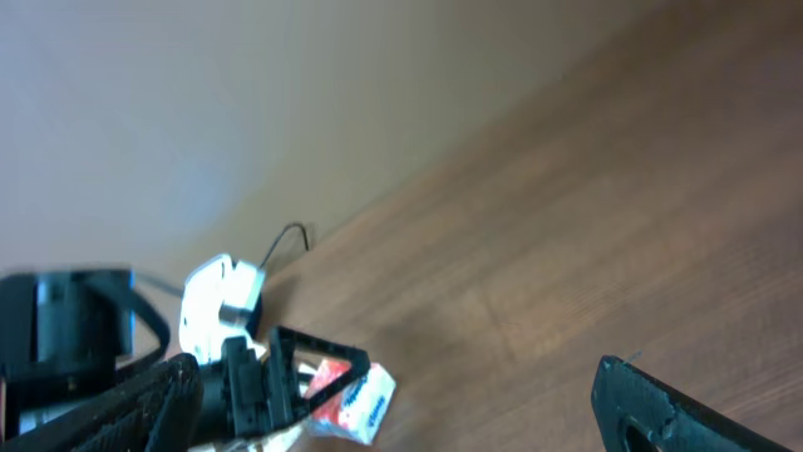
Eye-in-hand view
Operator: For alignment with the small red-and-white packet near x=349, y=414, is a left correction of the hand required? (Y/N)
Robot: Y
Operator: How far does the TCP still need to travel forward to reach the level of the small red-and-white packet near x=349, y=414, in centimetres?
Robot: 14.5 cm
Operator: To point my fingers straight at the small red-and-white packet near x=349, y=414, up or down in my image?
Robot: down
